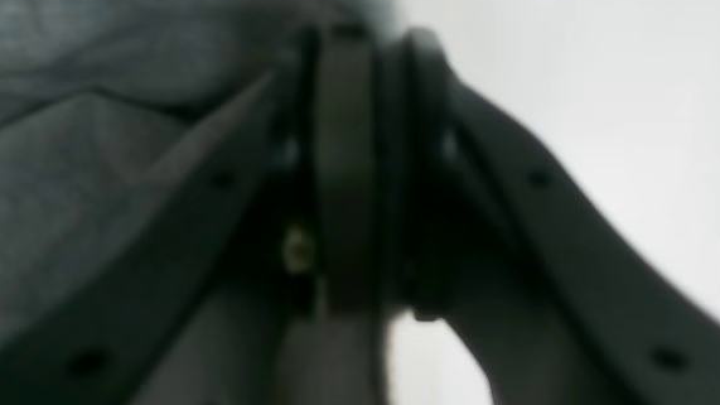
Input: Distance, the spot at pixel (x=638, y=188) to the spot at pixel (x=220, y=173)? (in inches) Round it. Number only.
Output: 8
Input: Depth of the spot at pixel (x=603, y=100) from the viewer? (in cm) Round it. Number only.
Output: 25
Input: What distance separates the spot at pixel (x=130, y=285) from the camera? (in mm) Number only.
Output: 71
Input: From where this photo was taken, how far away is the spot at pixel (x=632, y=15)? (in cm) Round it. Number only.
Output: 26
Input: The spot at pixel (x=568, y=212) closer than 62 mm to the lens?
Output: No
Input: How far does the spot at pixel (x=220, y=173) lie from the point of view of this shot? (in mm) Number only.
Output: 89
